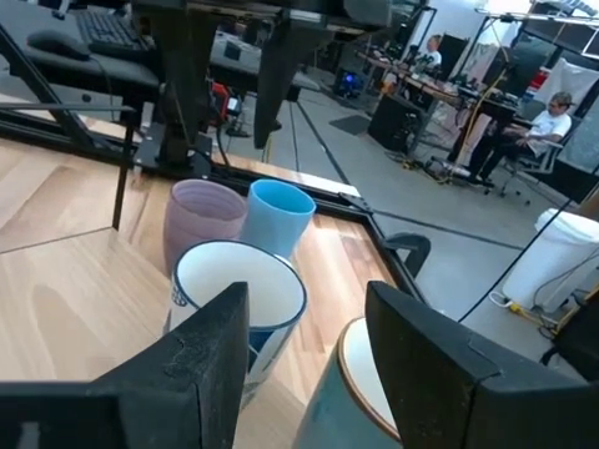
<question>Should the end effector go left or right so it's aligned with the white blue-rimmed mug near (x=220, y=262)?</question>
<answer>left</answer>
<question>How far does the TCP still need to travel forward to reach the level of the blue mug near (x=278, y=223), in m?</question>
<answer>0.379 metres</answer>
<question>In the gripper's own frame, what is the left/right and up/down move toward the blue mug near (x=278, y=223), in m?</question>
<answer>left: 0.005 metres, down: 0.118 metres</answer>
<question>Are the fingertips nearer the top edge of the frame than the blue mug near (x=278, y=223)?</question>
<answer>no</answer>
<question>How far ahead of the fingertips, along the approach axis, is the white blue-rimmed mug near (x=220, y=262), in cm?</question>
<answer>15.7 centimetres</answer>
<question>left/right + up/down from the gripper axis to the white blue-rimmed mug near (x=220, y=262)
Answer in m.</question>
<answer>left: 0.048 metres, down: 0.065 metres</answer>
